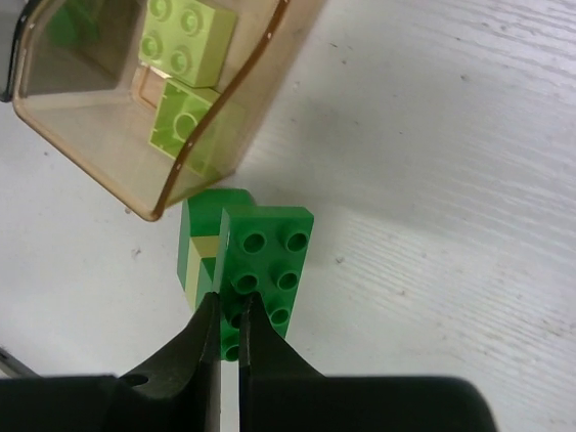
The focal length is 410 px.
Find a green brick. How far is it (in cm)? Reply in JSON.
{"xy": [188, 33], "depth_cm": 15.9}
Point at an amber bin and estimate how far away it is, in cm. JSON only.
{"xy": [88, 96], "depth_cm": 18.7}
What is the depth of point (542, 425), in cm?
18.1
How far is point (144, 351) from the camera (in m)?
0.283
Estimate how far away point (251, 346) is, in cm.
9.2
